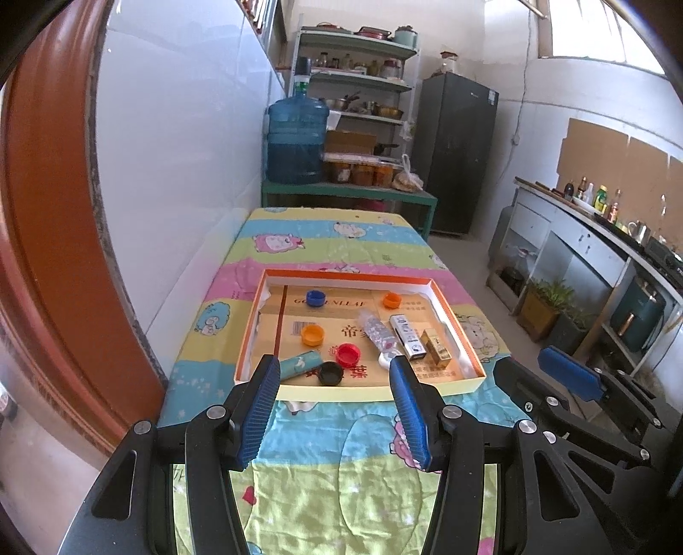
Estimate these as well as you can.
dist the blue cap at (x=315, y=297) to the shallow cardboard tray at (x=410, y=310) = 16.1 centimetres.
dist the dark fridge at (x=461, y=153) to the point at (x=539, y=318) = 149.9 centimetres.
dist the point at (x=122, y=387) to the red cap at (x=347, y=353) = 27.1 centimetres.
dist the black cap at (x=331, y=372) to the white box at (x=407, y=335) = 12.6 centimetres.
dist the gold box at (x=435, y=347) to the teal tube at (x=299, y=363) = 18.5 centimetres.
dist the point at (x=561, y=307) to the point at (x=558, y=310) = 3.8 centimetres.
